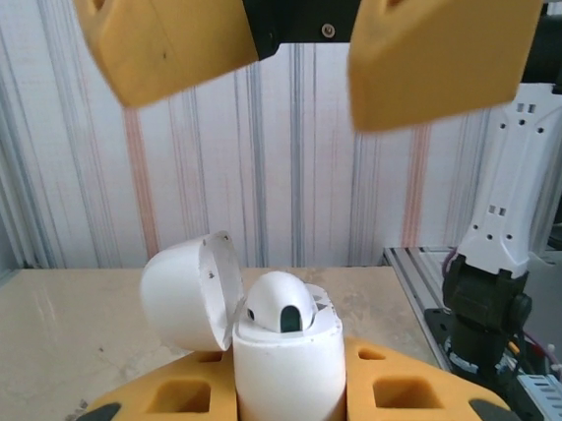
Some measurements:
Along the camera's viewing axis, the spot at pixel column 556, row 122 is 14.1 inches out.
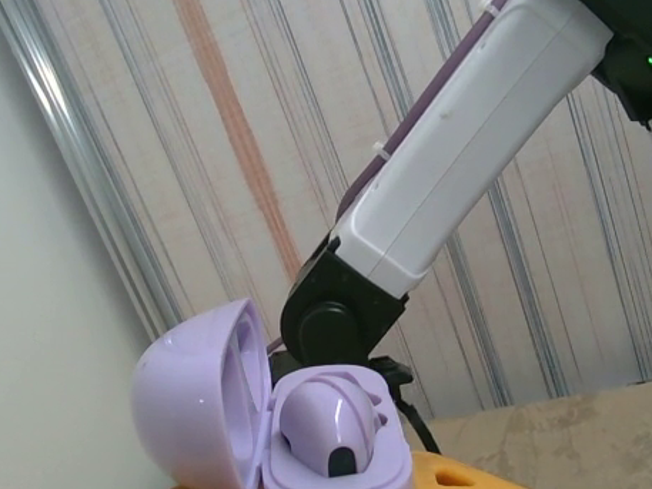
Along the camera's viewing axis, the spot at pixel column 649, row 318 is 26.9 inches out.
